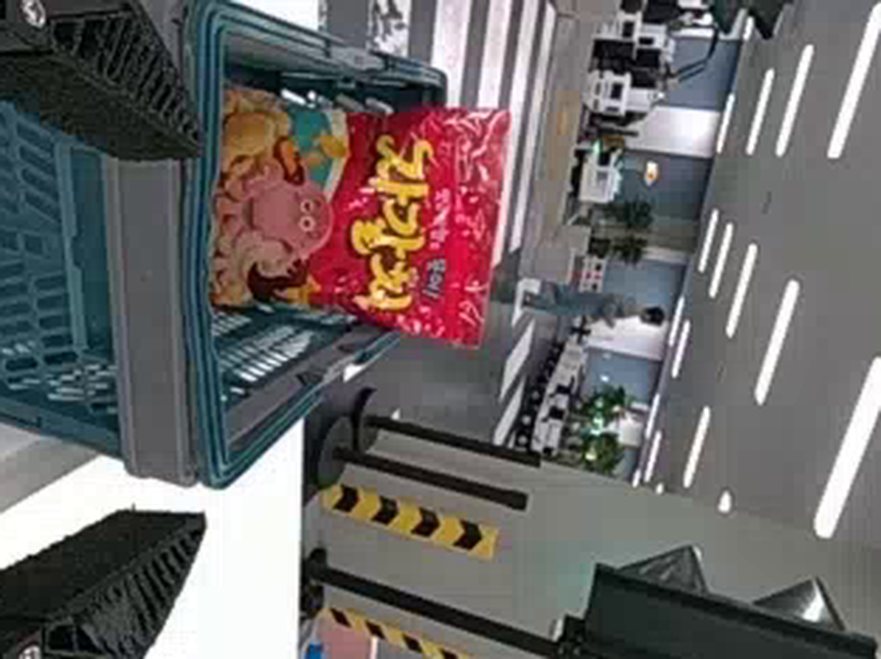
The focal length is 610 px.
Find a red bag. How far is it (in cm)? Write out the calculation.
Pixel: (429, 223)
Edges: (344, 307), (369, 114)
Apparent span = √((369 − 344)² + (307 − 114)²) = 195 px
True span ≈ 14.0 cm
Depth = focal length × true span ÷ apparent span = 610 × 14.0 ÷ 195 = 43.8 cm
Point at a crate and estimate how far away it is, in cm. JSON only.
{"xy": [153, 325], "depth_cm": 24.3}
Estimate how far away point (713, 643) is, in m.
1.610
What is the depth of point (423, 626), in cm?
274.0
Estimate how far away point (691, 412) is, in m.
9.524
